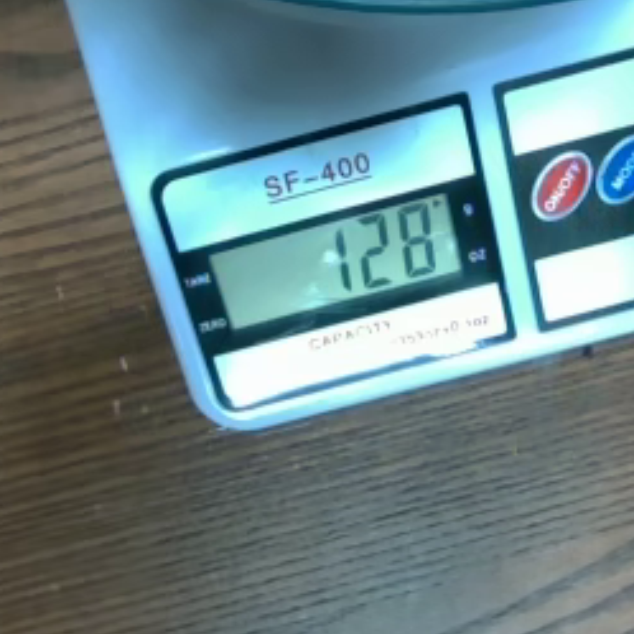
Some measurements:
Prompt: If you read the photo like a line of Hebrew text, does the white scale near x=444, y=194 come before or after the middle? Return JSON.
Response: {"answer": "before"}

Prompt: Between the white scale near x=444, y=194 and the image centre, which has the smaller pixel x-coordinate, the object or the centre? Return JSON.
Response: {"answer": "the centre"}

